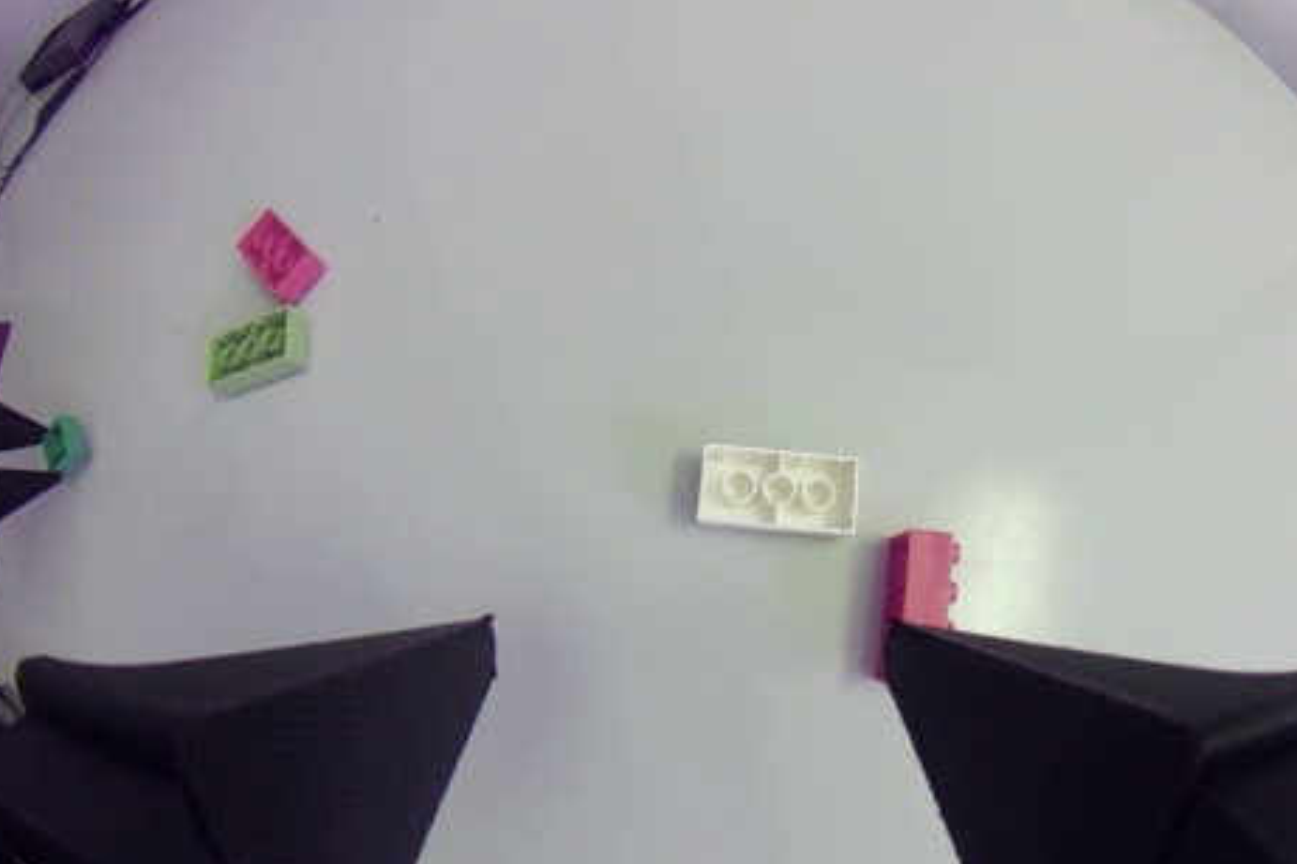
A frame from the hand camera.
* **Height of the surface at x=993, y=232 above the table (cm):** 0.0
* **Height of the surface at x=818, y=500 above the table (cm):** 1.7
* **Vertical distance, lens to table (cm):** 27.4
